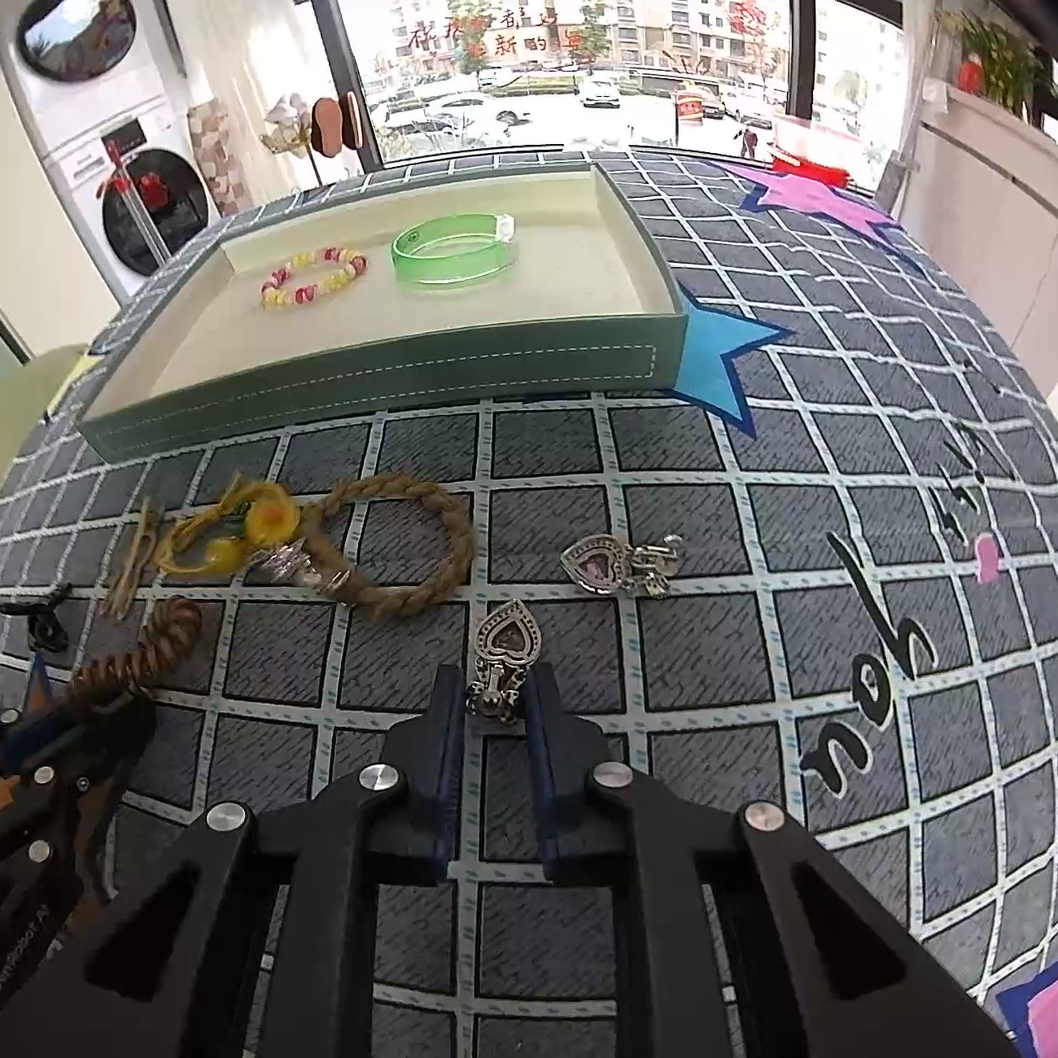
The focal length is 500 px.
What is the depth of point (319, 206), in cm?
28.0
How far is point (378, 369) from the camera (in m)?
0.17
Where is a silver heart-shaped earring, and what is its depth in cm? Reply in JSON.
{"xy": [597, 564], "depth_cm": 14.4}
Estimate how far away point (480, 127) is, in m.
1.44
